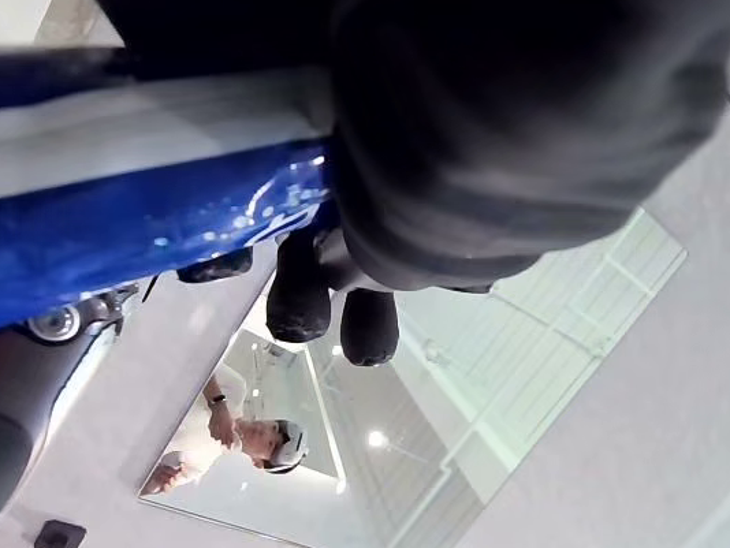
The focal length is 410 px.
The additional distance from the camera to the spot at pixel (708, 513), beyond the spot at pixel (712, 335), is 14.9 cm.
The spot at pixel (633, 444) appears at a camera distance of 93.9 cm.
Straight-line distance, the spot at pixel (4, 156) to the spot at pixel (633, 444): 115.9 cm.
